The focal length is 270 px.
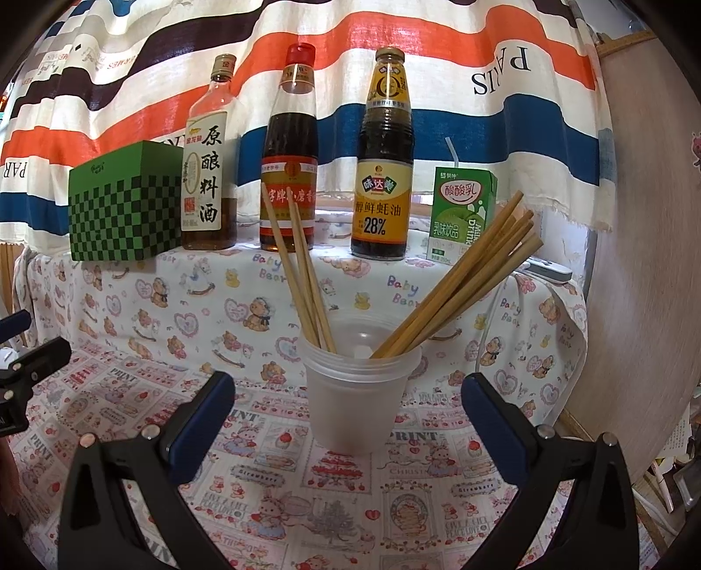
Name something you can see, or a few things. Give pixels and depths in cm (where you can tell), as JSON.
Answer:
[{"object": "green drink carton", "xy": [462, 215], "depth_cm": 25.4}, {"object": "wooden panel", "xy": [649, 263]}, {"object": "translucent plastic cup", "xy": [357, 395], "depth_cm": 17.3}]

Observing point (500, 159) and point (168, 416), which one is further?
point (500, 159)

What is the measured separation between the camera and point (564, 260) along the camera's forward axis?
0.284 metres

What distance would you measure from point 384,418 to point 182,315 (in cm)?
24.3

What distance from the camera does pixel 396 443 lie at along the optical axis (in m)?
0.216

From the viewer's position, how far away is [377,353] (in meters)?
0.183

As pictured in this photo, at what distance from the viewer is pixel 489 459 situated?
0.183m

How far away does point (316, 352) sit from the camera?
6.90 inches

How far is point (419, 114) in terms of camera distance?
0.254 meters

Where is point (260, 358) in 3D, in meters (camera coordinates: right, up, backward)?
(-0.098, -0.069, -0.282)

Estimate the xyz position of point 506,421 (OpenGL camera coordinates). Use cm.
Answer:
(5.2, -4.1, -7.0)

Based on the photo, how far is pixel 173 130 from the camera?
29.5cm

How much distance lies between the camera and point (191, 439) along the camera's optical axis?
0.065m

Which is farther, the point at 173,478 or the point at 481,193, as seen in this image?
the point at 481,193

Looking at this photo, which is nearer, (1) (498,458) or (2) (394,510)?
(1) (498,458)

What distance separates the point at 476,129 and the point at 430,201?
11.5 cm

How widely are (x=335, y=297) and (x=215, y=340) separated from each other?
0.148m

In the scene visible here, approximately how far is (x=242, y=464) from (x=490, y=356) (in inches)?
11.06
